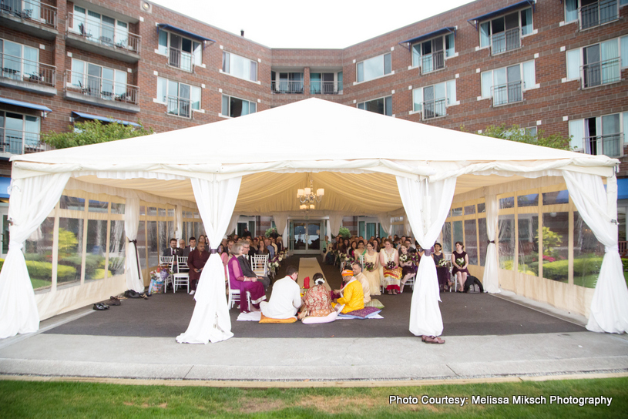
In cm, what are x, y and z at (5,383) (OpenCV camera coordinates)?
(-284, 160, 333)

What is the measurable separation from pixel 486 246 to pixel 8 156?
15.8 m

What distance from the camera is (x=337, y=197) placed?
13.1 m

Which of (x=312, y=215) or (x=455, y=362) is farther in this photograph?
(x=312, y=215)

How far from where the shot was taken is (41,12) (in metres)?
14.2

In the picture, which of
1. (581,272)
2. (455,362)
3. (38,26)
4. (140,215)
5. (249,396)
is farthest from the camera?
(38,26)

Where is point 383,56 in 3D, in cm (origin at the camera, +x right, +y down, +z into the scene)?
(377, -833, 1973)

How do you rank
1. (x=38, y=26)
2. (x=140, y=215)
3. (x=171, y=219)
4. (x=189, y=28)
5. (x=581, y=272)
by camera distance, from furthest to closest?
(x=189, y=28)
(x=38, y=26)
(x=171, y=219)
(x=140, y=215)
(x=581, y=272)

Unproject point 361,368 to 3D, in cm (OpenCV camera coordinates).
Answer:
(48, 162, 369)

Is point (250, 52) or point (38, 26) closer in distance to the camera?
point (38, 26)

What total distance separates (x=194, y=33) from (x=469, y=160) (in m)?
17.2

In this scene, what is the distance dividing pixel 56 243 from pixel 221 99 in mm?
14375

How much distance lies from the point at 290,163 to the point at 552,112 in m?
14.2

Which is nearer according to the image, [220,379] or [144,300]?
[220,379]

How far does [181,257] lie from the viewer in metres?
8.95

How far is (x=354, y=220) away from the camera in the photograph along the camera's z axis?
22531mm

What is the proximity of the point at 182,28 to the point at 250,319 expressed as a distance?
16650 mm

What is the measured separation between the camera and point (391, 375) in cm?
356

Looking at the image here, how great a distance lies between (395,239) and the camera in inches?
450

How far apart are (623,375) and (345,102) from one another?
1921cm

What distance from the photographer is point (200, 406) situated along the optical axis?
2.96 meters

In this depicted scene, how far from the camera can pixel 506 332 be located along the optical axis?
4980 millimetres

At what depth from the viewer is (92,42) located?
1484cm
